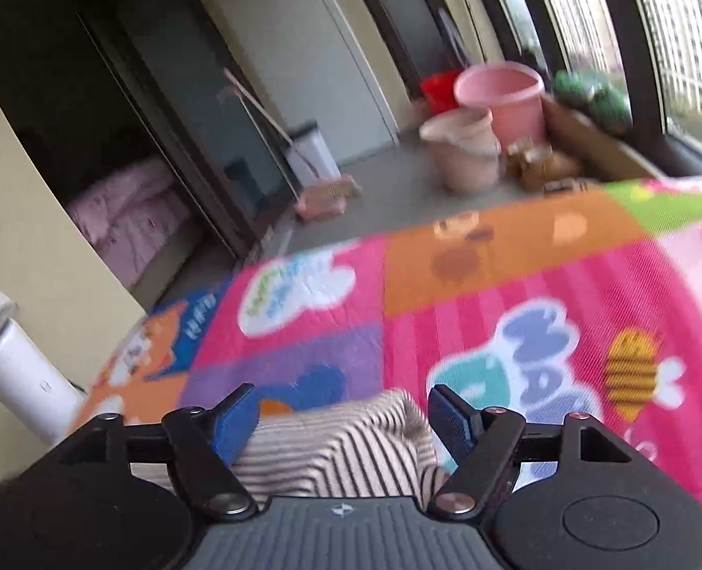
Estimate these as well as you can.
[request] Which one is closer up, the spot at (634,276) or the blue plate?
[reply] This image doesn't seem to have a blue plate in it.
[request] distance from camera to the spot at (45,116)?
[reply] The spot at (45,116) sits about 48.4 inches away.
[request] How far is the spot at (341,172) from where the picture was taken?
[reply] I'd say 88.7 inches.
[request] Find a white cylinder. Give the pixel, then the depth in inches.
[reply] (20,378), 15.1 inches
